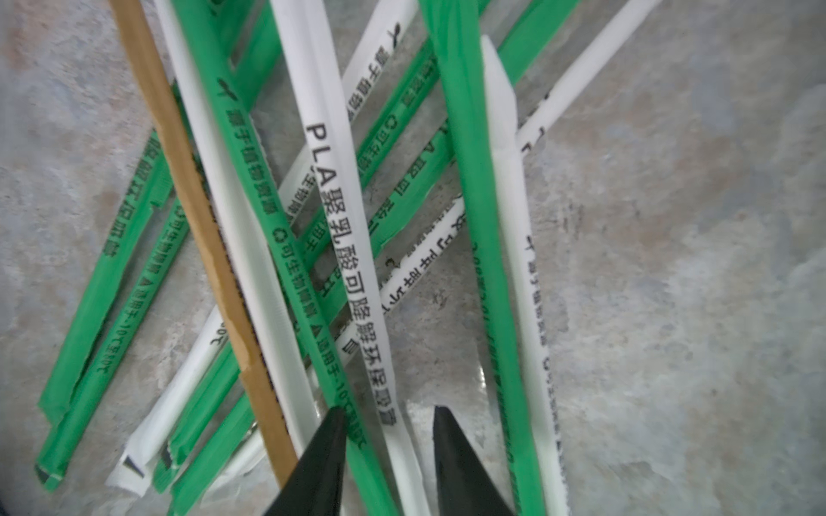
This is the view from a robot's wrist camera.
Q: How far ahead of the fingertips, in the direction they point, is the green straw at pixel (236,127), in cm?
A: 2.5 centimeters
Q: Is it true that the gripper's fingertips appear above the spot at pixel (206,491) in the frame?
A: yes
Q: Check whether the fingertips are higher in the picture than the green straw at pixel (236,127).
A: no
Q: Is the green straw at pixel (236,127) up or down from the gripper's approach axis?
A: up
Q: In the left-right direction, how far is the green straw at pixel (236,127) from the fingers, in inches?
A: 1.8 inches left
